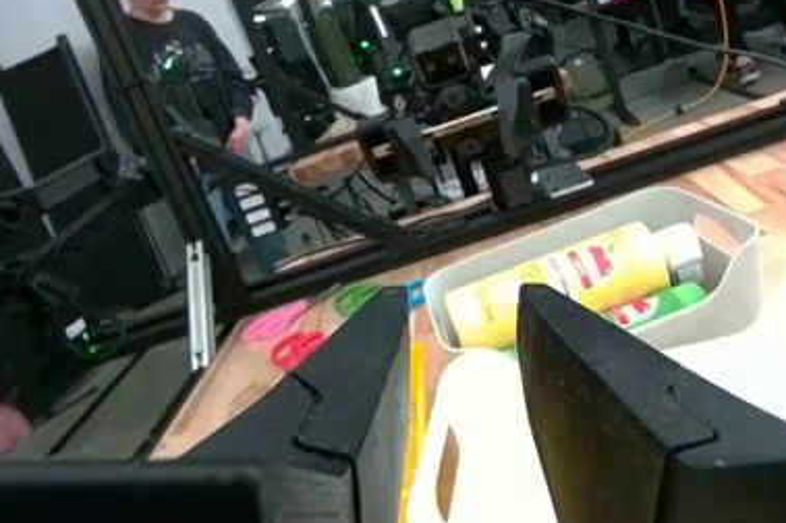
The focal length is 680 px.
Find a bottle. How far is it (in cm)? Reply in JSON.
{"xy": [625, 264], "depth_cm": 41.0}
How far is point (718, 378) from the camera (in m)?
0.33
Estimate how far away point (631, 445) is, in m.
0.07
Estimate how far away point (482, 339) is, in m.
0.41
